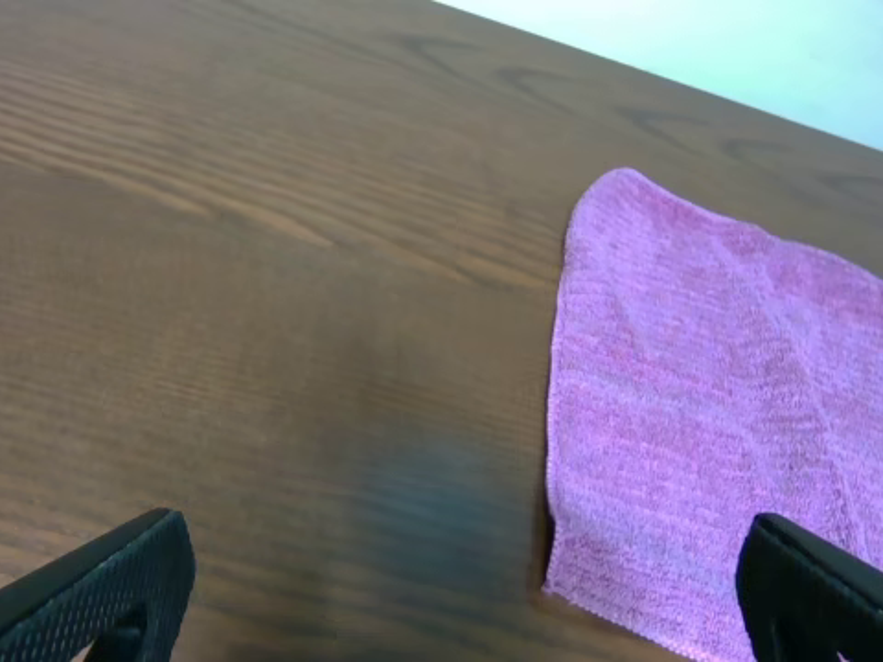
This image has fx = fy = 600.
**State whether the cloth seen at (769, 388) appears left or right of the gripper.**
Right

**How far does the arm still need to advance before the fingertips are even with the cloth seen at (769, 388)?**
~21.3 cm

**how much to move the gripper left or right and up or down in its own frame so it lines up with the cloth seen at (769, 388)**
17.3 cm right, then 10.1 cm down

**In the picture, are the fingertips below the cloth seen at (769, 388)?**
Yes

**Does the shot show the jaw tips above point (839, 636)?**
Yes

